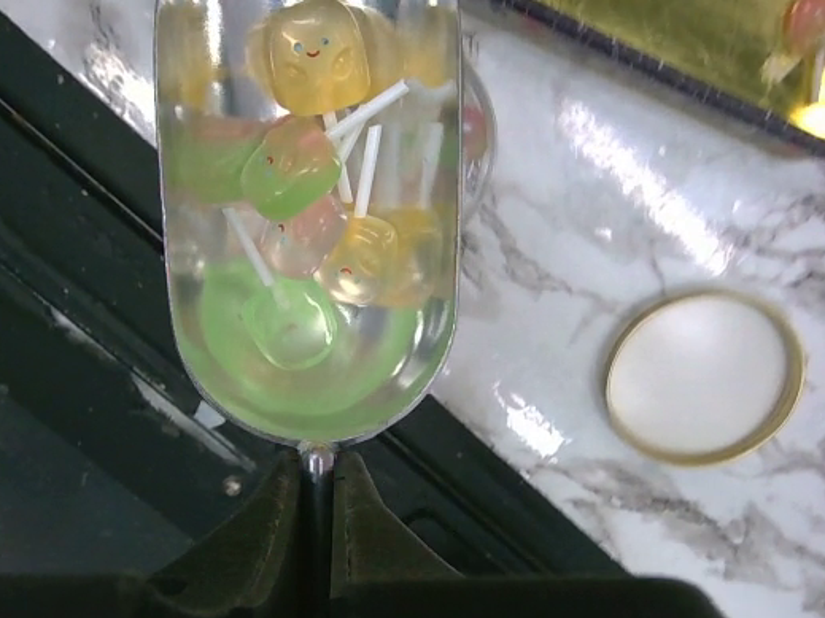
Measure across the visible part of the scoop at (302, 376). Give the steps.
True size: about 5.3 cm
Endpoints: (191, 376), (434, 376)
Size in the image = 434 - 191 = 243 px
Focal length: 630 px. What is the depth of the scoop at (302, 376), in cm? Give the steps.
Distance from the camera = focal length * true size / size in the image = 630 * 5.3 / 243 = 13.7 cm
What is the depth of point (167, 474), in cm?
34.7
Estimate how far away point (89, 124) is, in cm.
29.1
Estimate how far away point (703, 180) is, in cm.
26.4
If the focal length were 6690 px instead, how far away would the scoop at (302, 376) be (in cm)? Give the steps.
Distance from the camera = focal length * true size / size in the image = 6690 * 5.3 / 243 = 145.9 cm
